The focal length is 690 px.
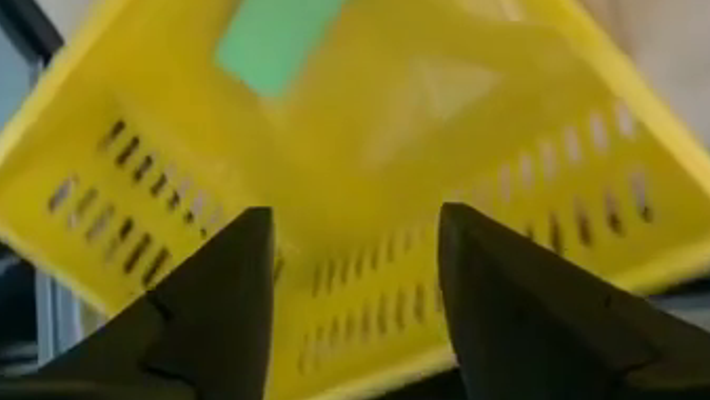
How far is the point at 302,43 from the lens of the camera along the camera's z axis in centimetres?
17.2

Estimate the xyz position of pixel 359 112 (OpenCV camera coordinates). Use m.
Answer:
(0.001, -0.025, 0.195)

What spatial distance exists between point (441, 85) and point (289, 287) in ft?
0.304

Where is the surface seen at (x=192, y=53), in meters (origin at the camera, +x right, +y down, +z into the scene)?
(-0.047, -0.043, 0.194)

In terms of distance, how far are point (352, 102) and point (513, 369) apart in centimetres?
12.0

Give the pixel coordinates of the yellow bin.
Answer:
(424,142)

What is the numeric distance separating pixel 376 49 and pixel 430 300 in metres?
0.067

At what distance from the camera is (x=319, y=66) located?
18.8 cm

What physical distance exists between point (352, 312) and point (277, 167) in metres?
0.050

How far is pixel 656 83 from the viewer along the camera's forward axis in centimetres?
16.5

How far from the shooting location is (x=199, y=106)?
0.209 metres

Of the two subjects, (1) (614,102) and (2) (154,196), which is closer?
(1) (614,102)

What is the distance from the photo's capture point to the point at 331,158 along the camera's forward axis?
0.210 metres

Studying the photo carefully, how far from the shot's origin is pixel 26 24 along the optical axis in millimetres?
202

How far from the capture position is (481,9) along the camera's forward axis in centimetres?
16.5

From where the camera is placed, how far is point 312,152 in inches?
8.26

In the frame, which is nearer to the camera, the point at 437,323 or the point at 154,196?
the point at 437,323

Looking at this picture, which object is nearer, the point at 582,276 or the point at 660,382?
the point at 660,382
